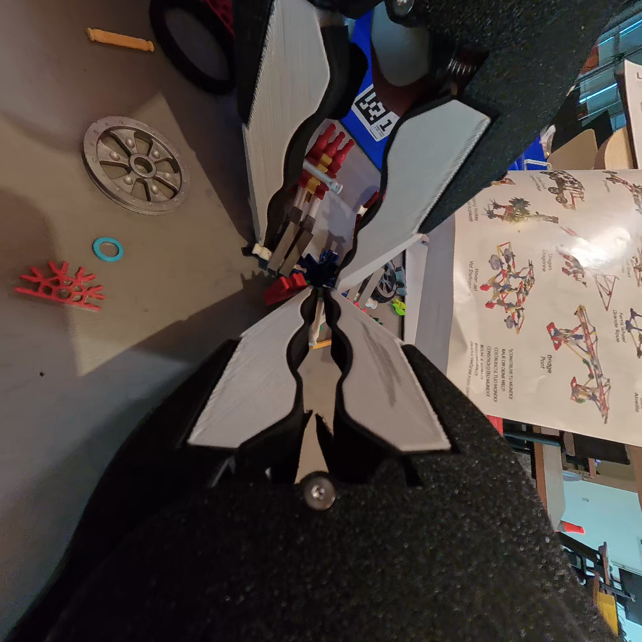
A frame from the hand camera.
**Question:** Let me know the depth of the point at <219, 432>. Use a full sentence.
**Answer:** Seen from the camera, the point at <219, 432> lies at a depth of 0.066 m.

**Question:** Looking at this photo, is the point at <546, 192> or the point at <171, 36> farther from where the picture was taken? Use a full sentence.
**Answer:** When the point at <546, 192> and the point at <171, 36> are compared by camera distance, the farther is the point at <546, 192>.

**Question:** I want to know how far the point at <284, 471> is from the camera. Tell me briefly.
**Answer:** The point at <284, 471> is at a depth of 0.155 m.

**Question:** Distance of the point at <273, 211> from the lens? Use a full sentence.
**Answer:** Measured from the camera, the point at <273, 211> is 0.132 m away.

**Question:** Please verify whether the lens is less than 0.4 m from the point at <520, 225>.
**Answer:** yes

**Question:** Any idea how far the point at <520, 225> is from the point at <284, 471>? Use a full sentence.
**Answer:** The distance of the point at <520, 225> from the point at <284, 471> is about 0.201 m.

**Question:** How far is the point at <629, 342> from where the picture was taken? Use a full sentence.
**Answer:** The picture puts the point at <629, 342> at a depth of 0.145 m.

